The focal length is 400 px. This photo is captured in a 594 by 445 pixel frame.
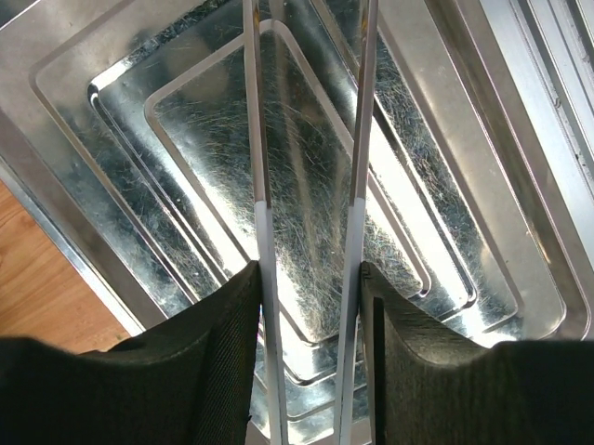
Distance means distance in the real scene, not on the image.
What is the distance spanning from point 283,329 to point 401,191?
0.373ft

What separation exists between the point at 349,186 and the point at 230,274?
90mm

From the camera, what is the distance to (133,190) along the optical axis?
0.235 m

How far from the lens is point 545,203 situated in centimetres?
20.9

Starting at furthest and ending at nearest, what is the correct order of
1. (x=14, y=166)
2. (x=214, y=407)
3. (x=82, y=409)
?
1. (x=14, y=166)
2. (x=214, y=407)
3. (x=82, y=409)

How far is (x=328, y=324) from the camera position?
0.252 m

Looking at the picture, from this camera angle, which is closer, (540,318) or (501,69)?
(501,69)

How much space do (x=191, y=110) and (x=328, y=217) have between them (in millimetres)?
95

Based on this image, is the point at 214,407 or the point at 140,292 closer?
the point at 214,407

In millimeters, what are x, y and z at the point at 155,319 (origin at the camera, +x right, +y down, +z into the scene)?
(-87, 60, 257)

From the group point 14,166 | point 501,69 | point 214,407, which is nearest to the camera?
point 214,407

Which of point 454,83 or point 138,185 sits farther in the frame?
point 138,185

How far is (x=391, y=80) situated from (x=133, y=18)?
0.443 feet

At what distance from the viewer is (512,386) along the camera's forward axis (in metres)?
0.032

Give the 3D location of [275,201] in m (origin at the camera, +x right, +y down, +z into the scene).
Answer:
(-0.012, -0.012, 0.230)

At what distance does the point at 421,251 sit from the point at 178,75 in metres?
0.166

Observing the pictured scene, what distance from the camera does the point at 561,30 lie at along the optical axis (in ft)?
0.698

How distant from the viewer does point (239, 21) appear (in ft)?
0.665

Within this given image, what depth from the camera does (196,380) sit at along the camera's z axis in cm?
7.0

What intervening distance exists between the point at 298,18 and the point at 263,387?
225 mm

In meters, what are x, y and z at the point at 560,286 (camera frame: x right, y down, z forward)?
(0.161, 0.039, 0.231)

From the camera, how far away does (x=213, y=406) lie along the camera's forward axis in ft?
0.260

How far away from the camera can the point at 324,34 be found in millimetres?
201
